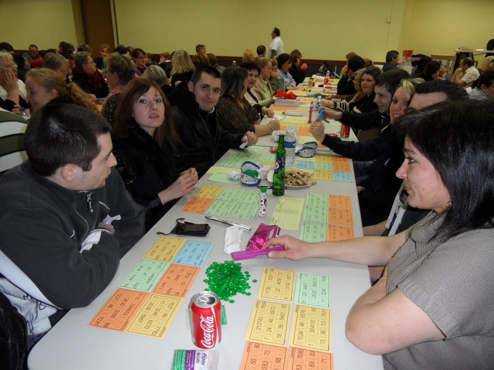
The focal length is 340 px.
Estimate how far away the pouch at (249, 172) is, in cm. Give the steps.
Edges: (249, 161), (249, 186)
Physical span ≈ 12.4 cm
Span in pixels = 186 − 161 = 25 px
Distance from the camera = focal length × physical span ÷ span in pixels = 340 × 12.4 ÷ 25 = 168.6 cm
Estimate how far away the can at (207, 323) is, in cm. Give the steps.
Edges: (205, 291), (206, 349)
Physical span ≈ 13.1 cm
Span in pixels = √((206 − 205)² + (349 − 291)²) = 58 px
Distance from the camera = focal length × physical span ÷ span in pixels = 340 × 13.1 ÷ 58 = 76.8 cm
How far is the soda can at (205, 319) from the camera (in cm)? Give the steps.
Edges: (205, 291), (206, 349)
Physical span ≈ 13.1 cm
Span in pixels = √((206 − 205)² + (349 − 291)²) = 58 px
Distance from the camera = focal length × physical span ÷ span in pixels = 340 × 13.1 ÷ 58 = 76.8 cm
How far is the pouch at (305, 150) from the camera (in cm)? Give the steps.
Edges: (297, 151), (316, 151)
Physical span ≈ 11.8 cm
Span in pixels = 316 − 297 = 19 px
Distance from the camera = focal length × physical span ÷ span in pixels = 340 × 11.8 ÷ 19 = 211.2 cm
